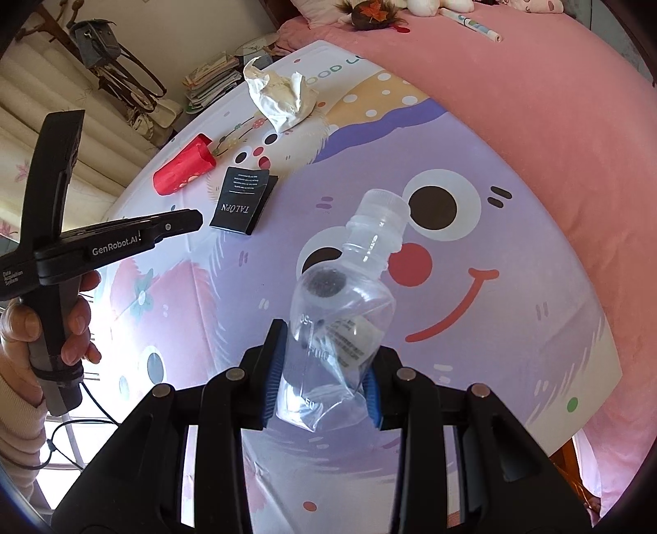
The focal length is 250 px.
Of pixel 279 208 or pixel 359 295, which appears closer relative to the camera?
pixel 359 295

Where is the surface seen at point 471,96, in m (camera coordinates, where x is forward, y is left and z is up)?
(0.363, -0.295, 0.316)

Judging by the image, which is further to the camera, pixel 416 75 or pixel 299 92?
pixel 416 75

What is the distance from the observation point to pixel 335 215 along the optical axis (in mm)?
220

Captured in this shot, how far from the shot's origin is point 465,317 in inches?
6.15

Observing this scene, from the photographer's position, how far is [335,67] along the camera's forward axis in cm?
30.5

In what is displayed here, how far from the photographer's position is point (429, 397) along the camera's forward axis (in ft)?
0.215

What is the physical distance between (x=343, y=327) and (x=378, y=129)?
21.7 centimetres

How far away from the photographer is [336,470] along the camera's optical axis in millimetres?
147

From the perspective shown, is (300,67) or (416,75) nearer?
(300,67)

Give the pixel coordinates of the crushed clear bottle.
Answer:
[341,321]

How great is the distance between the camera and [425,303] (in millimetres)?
170

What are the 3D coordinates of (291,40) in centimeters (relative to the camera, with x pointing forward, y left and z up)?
(70.8, 12.2, 82.9)

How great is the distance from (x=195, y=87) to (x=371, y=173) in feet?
3.150

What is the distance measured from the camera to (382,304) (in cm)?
10.2

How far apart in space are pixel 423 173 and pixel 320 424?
206 mm

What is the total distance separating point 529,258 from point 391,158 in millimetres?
153

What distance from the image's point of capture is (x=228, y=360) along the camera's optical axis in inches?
8.31
